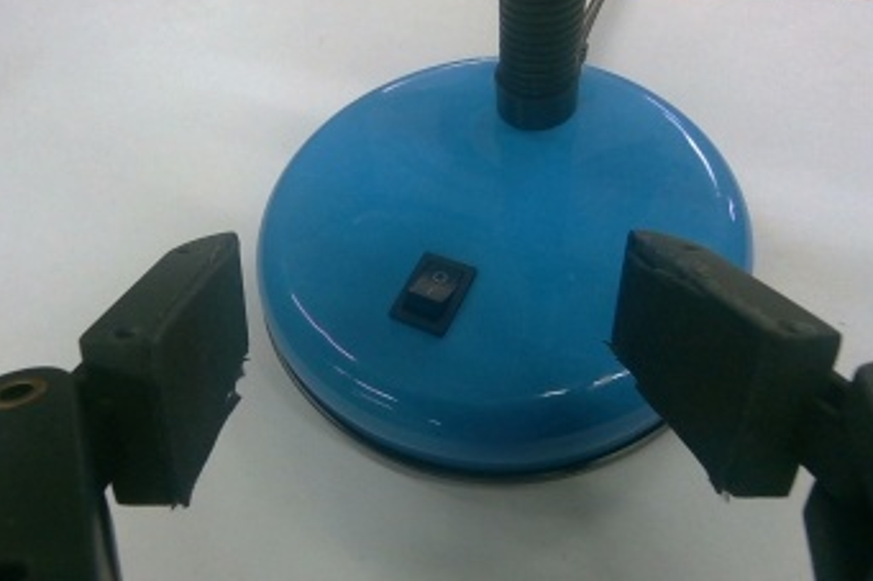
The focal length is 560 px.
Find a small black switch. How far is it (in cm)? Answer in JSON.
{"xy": [441, 277], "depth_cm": 14.2}
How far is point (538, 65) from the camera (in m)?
0.155
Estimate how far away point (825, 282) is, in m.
0.154
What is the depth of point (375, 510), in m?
0.140
